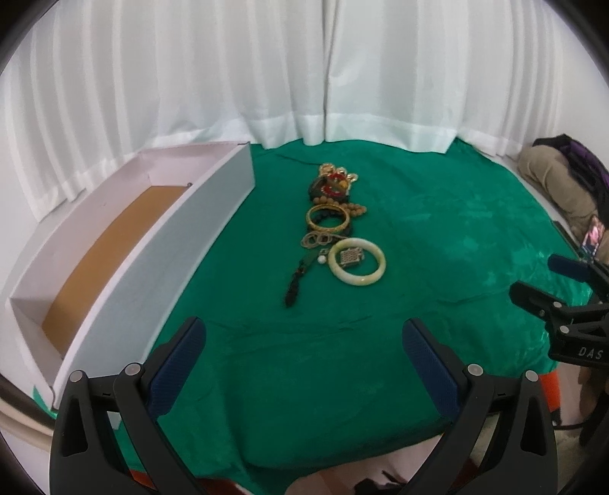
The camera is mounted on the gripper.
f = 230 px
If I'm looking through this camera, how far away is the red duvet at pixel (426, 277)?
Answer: I don't see the red duvet anywhere in the frame.
Where along the depth axis is the long white box at pixel (159, 243), counting from the camera?
Answer: It's about 22.1cm away.
distance from camera to the spot at (333, 354)?
Answer: Its depth is about 22.1cm.
